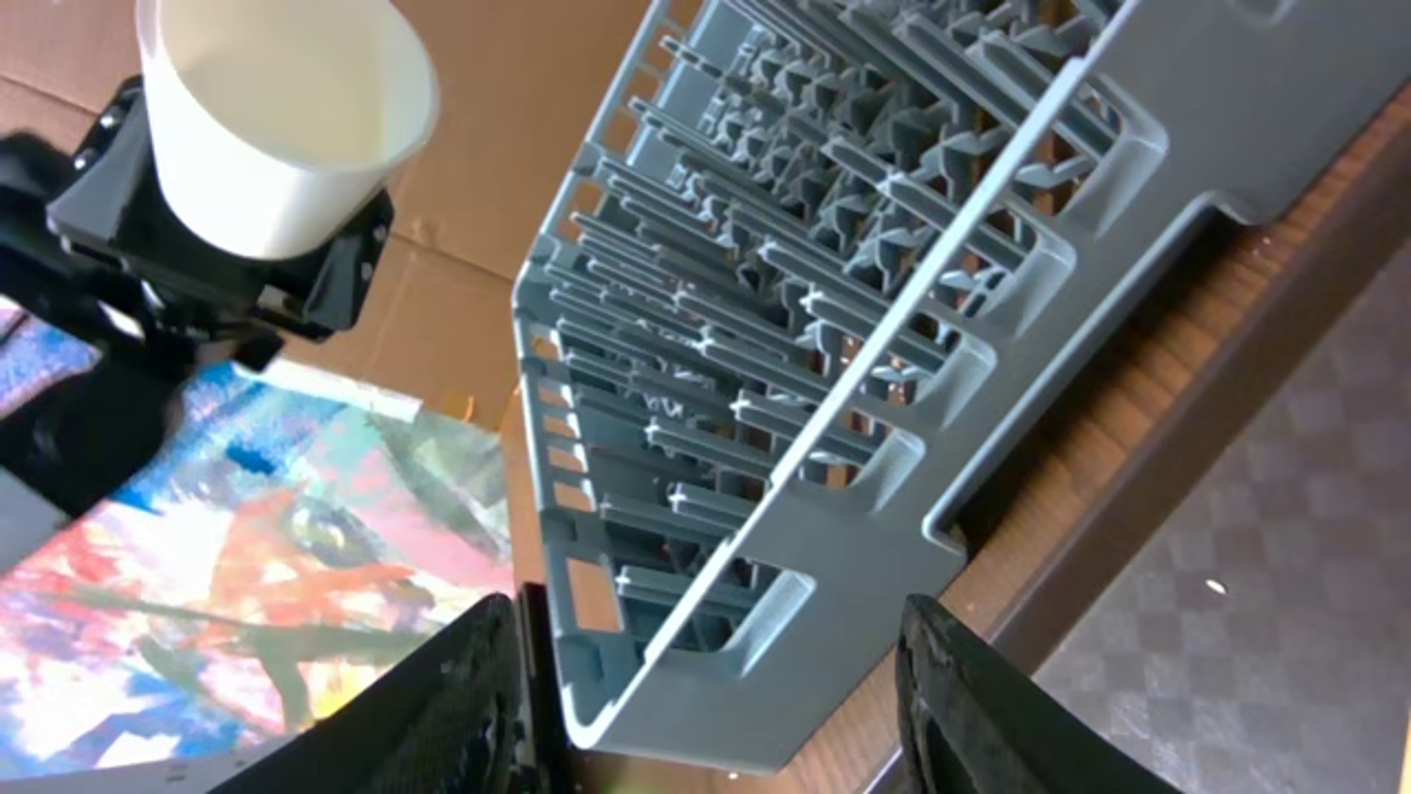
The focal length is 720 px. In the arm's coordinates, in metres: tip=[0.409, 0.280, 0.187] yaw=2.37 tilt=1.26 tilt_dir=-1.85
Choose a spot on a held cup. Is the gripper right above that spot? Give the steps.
Held cup: at (289, 111)
Going straight down, the gripper lands at: (1309, 755)
Gap right in the image ≈ -0.095 m
Gap up in the image ≈ 0.161 m
Image right, in the arm's axes = (cos(yaw), sin(yaw)) = (cos(2.37), sin(2.37)) = (-0.717, 0.697)
Image up, in the arm's axes = (-sin(yaw), cos(yaw)) = (-0.697, -0.717)
Move = gap right × image right + gap up × image up = -0.095 × (-0.717, 0.697) + 0.161 × (-0.697, -0.717) = (-0.044, -0.182) m
Target = tip + move = (0.409, 0.280) + (-0.044, -0.182) = (0.365, 0.098) m
Distance to move = √((-0.044)² + (-0.182)²) = 0.187 m
Lined up (within 0.02 m)? 0.187 ≥ 0.02, so no
